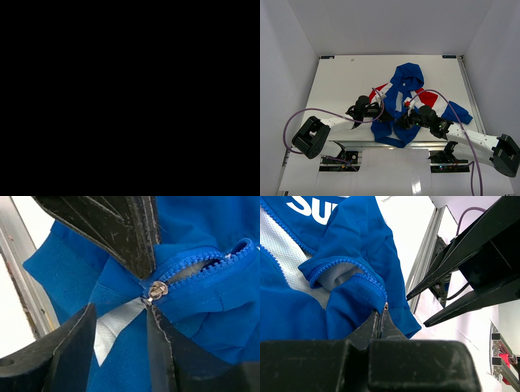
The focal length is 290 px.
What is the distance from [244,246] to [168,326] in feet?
0.29

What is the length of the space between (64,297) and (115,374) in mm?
79

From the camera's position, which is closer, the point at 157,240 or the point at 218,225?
the point at 157,240

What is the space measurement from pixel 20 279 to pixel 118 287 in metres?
0.18

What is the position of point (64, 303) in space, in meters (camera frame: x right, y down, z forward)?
(-0.057, 0.008, 0.246)

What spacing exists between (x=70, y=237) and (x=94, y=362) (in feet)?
0.37

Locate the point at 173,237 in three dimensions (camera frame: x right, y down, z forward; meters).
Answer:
(0.031, -0.040, 0.198)

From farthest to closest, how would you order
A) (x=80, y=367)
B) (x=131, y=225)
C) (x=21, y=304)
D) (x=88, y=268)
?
(x=21, y=304) > (x=88, y=268) > (x=131, y=225) > (x=80, y=367)

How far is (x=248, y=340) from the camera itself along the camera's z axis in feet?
0.68

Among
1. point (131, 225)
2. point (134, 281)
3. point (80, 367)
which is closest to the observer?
point (80, 367)

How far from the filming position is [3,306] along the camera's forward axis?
0.32 metres

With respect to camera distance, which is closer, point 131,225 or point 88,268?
point 131,225

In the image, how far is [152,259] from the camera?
0.16 m

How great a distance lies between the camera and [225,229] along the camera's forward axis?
212 millimetres

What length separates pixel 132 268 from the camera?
6.63 inches

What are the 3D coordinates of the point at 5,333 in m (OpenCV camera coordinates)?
(-0.135, 0.042, 0.311)

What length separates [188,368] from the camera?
2.77 inches

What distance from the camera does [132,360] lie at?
0.23 m

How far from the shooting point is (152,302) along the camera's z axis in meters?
0.17

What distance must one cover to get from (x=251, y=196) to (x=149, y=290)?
0.362 ft

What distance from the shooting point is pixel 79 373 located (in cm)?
11.3

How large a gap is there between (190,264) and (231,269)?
23 mm

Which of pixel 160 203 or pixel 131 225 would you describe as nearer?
pixel 131 225
